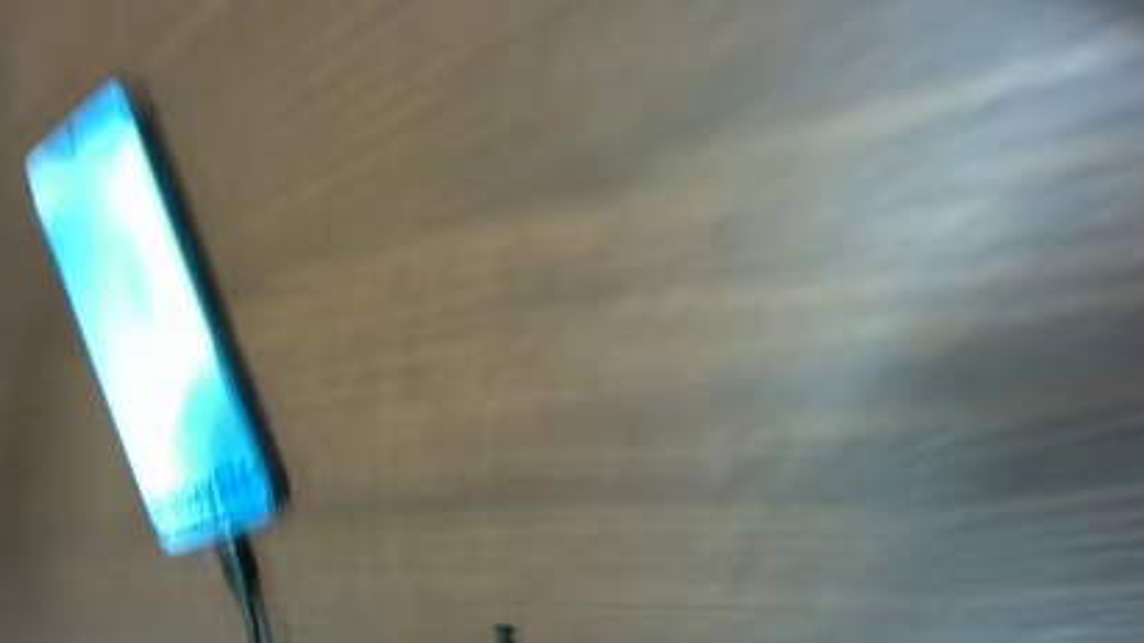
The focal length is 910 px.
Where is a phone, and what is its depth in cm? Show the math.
Location: (104, 196)
Edges: (73, 113), (230, 541)
Apparent size = sqrt((230 - 73)**2 + (541 - 113)**2) = 456 px
True size ~ 16.6 cm
Depth = focal length * true size / apparent size = 910 * 16.6 / 456 = 33.1 cm
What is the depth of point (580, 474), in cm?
25.2
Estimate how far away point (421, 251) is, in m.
0.266
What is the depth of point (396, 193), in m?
0.267
